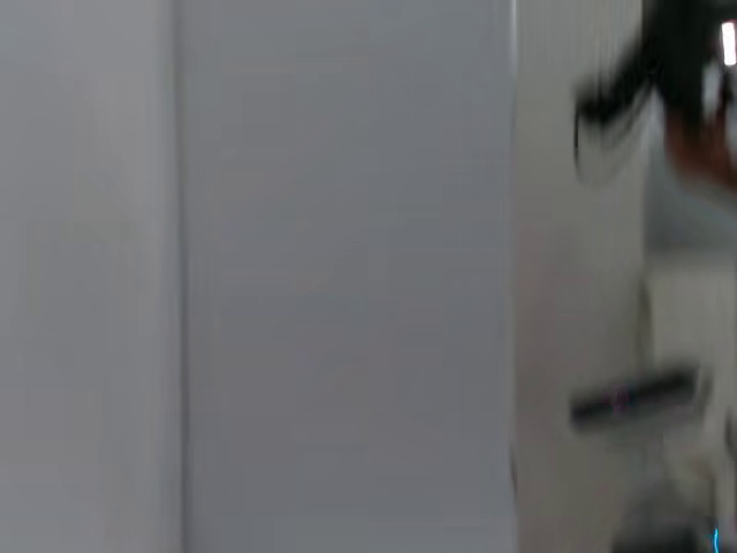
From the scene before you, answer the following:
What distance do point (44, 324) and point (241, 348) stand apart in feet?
0.917

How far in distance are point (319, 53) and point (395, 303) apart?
0.992 feet

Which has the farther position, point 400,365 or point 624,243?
point 624,243

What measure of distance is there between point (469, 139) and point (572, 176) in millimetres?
1088

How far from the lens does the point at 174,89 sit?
0.834 meters

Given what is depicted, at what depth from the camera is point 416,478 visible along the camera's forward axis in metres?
0.812

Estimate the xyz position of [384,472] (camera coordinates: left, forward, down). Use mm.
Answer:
(-27, 818, 225)

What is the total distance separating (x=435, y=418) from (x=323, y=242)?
24.4cm

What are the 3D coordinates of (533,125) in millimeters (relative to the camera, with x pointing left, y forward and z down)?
(-444, 1810, -398)

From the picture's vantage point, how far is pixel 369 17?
80.1cm

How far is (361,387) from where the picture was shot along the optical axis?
2.701 feet

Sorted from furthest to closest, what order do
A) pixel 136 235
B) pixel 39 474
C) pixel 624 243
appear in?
pixel 624 243 → pixel 136 235 → pixel 39 474

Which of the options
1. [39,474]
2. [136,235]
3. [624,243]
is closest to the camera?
[39,474]

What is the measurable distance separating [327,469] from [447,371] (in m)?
0.184

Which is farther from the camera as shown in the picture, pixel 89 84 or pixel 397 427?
pixel 397 427

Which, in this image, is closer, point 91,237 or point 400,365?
point 91,237

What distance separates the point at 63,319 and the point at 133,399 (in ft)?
0.486

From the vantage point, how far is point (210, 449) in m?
0.854

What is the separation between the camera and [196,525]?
2.805 ft

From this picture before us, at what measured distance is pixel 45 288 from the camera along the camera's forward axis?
0.604 metres

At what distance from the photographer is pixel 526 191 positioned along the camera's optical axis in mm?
1811

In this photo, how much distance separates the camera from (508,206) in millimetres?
793

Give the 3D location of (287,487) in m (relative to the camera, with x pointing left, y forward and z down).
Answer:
(0.087, 0.837, 0.248)
